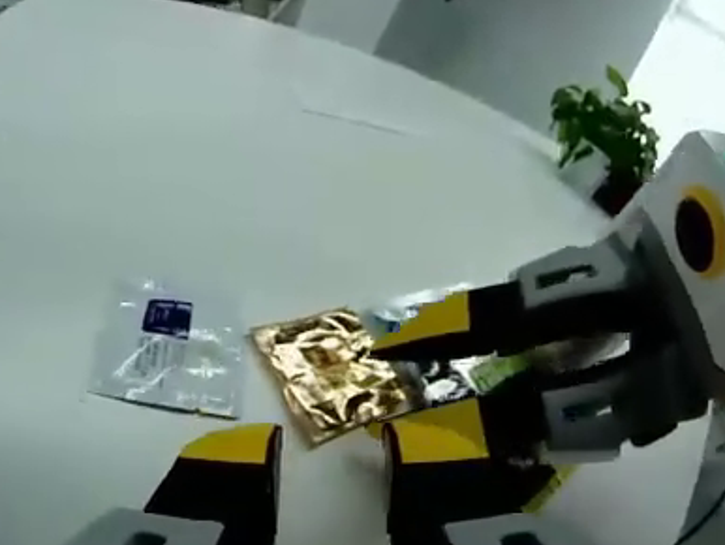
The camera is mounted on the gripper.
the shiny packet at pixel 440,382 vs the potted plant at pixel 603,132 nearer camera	the shiny packet
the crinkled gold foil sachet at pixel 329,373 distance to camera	0.189 meters
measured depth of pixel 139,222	0.199 meters
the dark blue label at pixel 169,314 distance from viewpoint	0.170 meters
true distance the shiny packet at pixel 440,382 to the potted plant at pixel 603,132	0.968 meters
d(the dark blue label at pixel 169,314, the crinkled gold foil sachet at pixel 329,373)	0.081 meters
